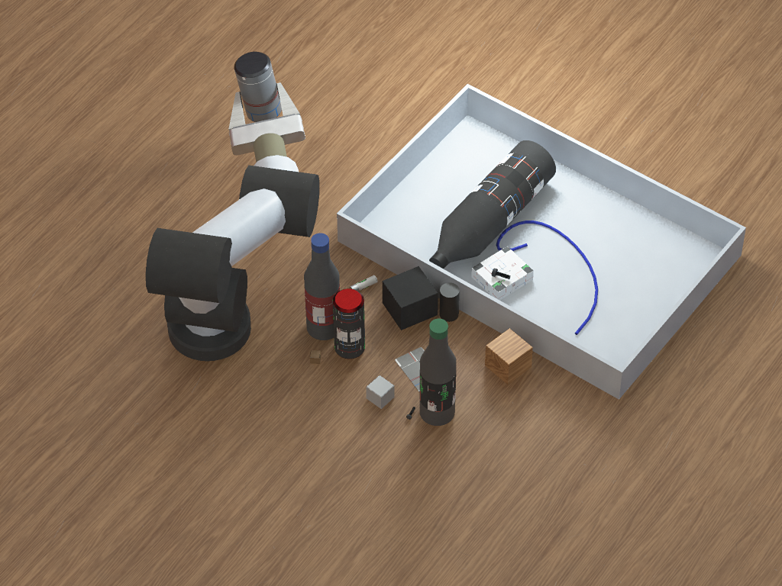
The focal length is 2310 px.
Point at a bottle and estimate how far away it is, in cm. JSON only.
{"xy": [494, 203], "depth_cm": 408.4}
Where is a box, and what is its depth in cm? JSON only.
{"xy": [409, 297], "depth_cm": 397.8}
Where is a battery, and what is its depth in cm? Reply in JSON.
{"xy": [364, 283], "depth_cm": 406.2}
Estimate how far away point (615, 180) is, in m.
4.191
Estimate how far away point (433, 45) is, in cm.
446.3
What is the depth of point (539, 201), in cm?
419.9
